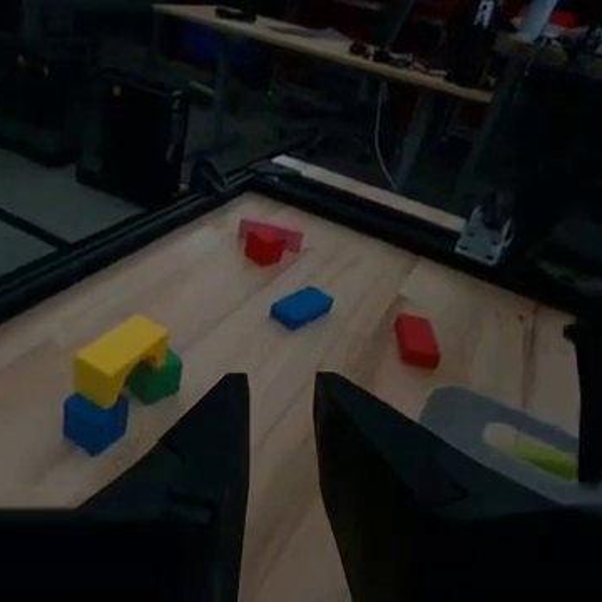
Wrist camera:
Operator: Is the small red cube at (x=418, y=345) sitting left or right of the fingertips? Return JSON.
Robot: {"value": "right"}
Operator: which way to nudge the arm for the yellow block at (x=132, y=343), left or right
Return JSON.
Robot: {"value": "left"}
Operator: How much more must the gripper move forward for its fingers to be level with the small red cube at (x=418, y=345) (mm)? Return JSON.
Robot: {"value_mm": 346}
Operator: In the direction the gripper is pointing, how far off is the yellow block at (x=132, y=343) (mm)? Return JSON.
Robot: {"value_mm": 223}
